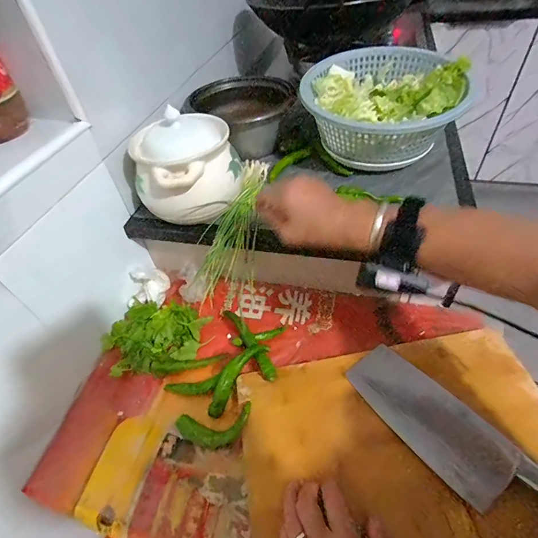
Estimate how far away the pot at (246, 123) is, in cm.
68.1
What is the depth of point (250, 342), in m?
0.51
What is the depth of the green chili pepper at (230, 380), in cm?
48.2
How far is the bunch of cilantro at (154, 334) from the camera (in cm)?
54.8
